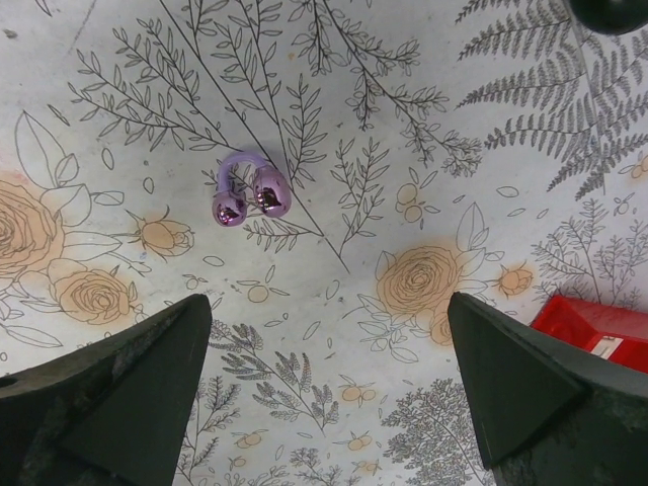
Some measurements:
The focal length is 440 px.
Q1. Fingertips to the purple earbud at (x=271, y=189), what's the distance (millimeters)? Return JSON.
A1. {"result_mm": 46}

